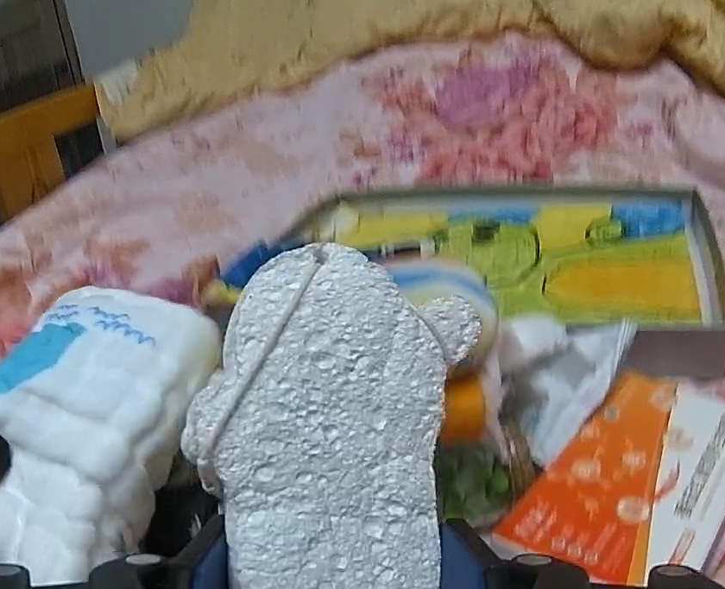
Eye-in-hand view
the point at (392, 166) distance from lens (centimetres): 71.8
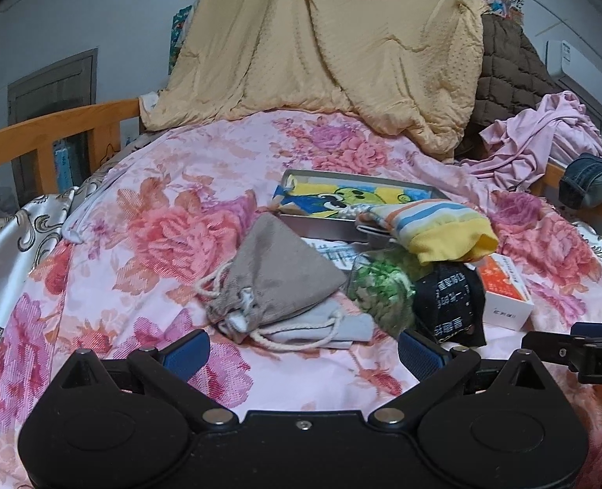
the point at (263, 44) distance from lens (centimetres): 86.7
